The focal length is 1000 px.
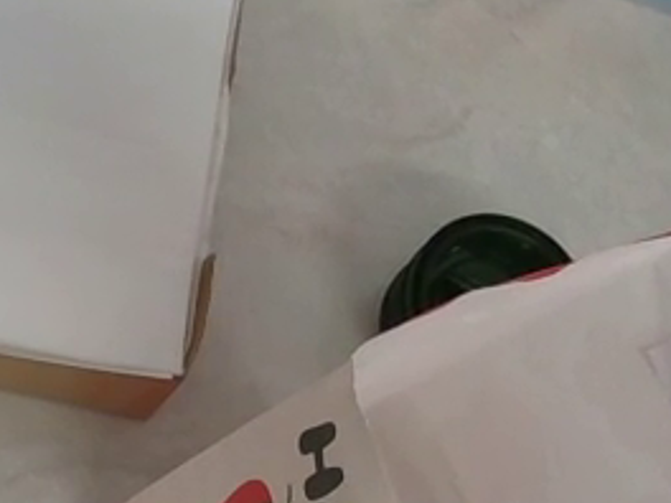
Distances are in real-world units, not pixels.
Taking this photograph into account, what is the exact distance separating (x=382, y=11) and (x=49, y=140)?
247mm

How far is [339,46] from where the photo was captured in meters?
0.564

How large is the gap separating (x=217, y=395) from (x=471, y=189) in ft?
0.641

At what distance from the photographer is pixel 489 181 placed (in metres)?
0.569

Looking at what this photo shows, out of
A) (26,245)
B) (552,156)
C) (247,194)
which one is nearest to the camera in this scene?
(26,245)

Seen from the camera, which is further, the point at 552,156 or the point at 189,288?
the point at 552,156

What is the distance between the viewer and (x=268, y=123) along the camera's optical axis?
523 mm

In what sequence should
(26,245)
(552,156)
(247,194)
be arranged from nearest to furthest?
(26,245)
(247,194)
(552,156)

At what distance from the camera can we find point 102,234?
1.308 ft

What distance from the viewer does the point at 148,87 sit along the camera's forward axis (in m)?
0.436

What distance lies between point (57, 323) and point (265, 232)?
145 mm

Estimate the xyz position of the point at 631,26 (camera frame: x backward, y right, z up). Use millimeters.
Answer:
(-670, 186, 140)

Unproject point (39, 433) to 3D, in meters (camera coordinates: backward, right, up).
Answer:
(-0.410, -0.126, -0.077)

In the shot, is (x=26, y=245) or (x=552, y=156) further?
(x=552, y=156)

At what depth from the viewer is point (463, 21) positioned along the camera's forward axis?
611mm

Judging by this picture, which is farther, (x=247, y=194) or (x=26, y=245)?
(x=247, y=194)

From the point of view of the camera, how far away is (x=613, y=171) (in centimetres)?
61.2

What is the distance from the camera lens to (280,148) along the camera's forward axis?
1.709 ft

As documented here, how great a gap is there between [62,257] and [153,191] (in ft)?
0.166

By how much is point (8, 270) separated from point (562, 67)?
1.249 feet

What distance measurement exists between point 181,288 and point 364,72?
0.688 ft

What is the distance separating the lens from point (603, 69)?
64.4cm

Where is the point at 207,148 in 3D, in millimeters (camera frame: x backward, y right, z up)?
(-437, -56, 43)
